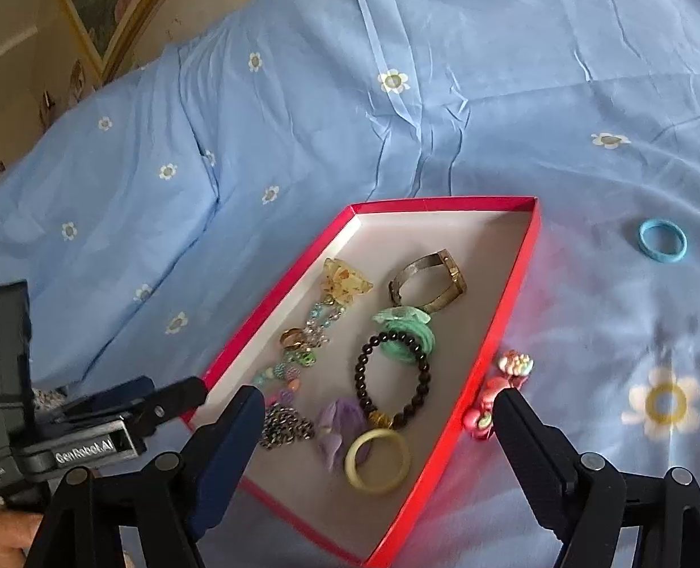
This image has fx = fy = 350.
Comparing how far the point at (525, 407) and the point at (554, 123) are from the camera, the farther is the point at (554, 123).
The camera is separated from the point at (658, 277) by 6.4 inches.
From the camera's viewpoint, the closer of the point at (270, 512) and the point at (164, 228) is the point at (270, 512).
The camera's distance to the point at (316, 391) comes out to 9.7 inches.
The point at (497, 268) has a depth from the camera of 9.8 inches.
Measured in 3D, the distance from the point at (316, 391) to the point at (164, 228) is 26.3 inches.
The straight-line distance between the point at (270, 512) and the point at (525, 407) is 6.9 inches.
